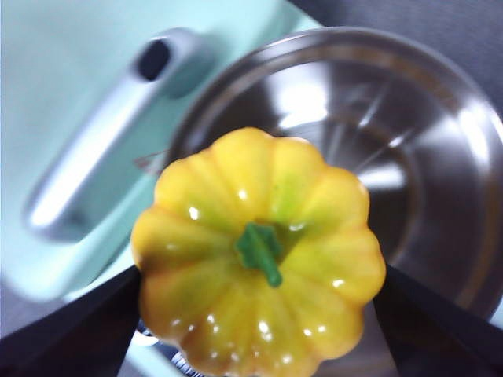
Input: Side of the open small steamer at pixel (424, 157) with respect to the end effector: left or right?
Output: Right
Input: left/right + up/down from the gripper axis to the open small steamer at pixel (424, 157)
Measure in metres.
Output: 0.083 m right; 0.021 m up
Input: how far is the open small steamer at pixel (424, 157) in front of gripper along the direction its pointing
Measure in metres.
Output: 0.068 m
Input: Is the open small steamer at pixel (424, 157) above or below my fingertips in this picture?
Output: Above
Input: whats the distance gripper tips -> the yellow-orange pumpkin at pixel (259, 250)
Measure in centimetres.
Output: 4.3 cm
